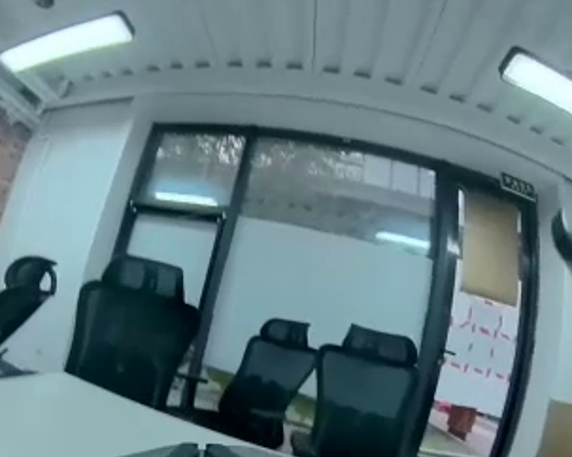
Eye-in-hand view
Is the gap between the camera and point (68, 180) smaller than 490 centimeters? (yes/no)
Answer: Yes.
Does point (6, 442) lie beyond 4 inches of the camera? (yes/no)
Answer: Yes.
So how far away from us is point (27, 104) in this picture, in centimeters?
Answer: 208.8 centimeters.
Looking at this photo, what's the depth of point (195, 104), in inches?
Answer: The depth is 91.4 inches.
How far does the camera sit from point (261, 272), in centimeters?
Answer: Close to 210.0 centimeters.
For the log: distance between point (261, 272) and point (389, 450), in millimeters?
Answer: Straight line: 1407 millimeters.
